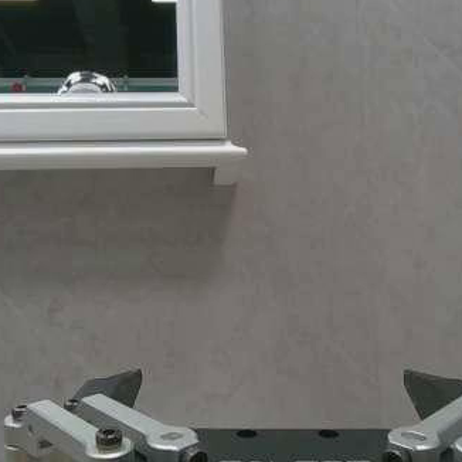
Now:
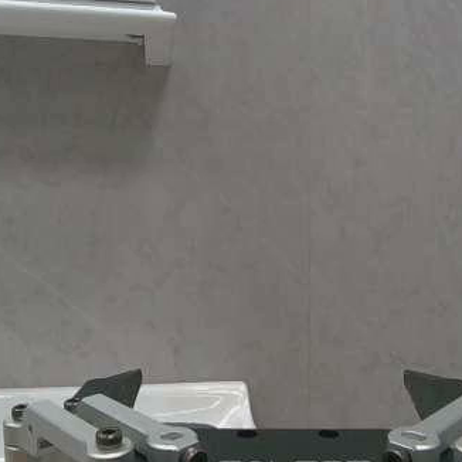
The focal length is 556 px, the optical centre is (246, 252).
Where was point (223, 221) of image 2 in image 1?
[291, 327]
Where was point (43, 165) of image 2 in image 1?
[123, 283]
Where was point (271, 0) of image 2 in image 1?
[327, 118]
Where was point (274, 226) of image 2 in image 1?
[340, 329]
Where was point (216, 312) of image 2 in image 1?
[288, 416]
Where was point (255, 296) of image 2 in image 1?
[326, 399]
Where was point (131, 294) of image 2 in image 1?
[207, 401]
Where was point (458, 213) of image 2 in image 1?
out of view
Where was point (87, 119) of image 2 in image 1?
[162, 239]
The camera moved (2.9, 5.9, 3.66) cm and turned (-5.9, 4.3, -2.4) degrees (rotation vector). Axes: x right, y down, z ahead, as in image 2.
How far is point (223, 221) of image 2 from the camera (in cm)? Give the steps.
Same point in image 1: (291, 327)
Lens distortion: small
With the camera's turn undone = (291, 327) rotated by (5.9, -4.3, 2.4) degrees = (247, 270)
Shift in y = 270 - 221 = 49 px
Pixels from centre = 270 - 252 = 18 px
Depth = (focal length · move down - pixels from centre · move ahead) / shift = (556 · 5.9 - 18 · 3.66) / 49 = (3280.4 - 65.88) / 49 = 3214.52 / 49 = 65.6 cm
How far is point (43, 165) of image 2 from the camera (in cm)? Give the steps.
Same point in image 1: (123, 283)
Lens distortion: small
With the camera's turn undone = (123, 283) rotated by (5.9, -4.3, 2.4) degrees = (78, 220)
Shift in y = 220 - 165 = 55 px
Pixels from centre = 220 - 252 = -32 px
Depth = (focal length · move down - pixels from centre · move ahead) / shift = (556 · 5.9 - (-32) · 3.66) / 55 = (3280.4 - (-117.12)) / 55 = 3397.52 / 55 = 61.8 cm
